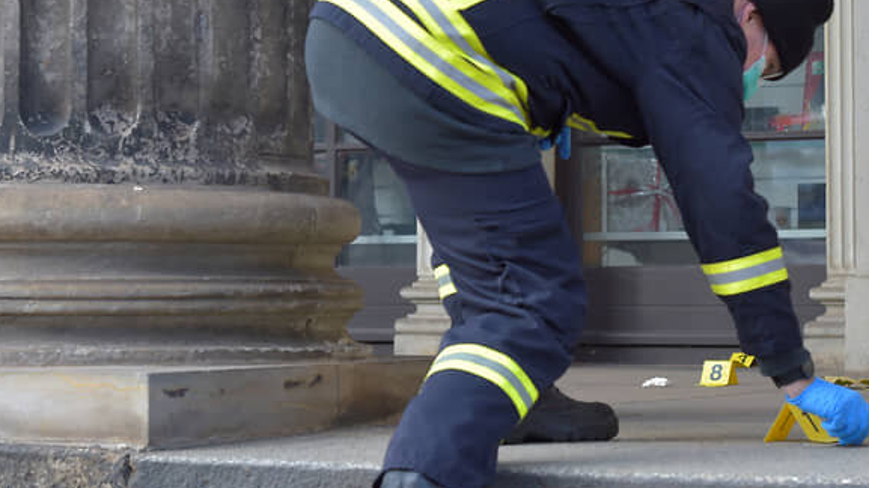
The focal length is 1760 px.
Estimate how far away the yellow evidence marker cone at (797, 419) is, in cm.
377.5
